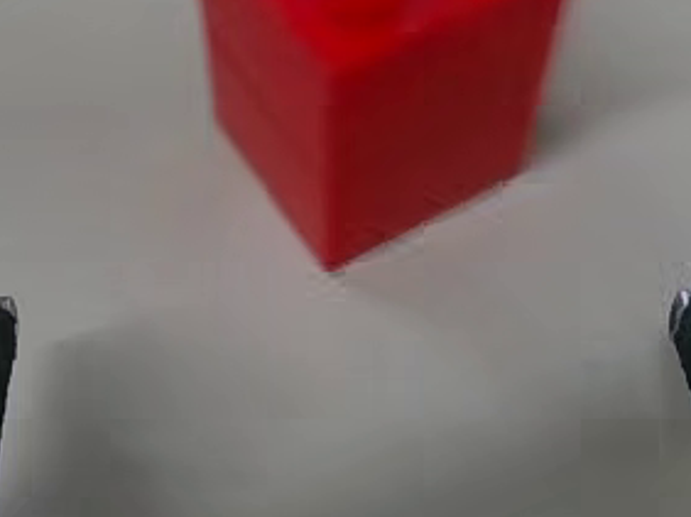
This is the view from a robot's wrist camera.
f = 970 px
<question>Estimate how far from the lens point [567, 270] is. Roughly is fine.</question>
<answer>12 cm</answer>
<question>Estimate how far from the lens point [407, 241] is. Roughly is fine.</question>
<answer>12 cm</answer>
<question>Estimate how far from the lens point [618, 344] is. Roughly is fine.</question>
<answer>11 cm</answer>
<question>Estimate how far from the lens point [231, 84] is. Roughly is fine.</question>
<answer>12 cm</answer>
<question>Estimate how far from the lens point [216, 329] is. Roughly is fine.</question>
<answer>11 cm</answer>
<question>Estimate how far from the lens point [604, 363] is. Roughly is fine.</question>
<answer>11 cm</answer>
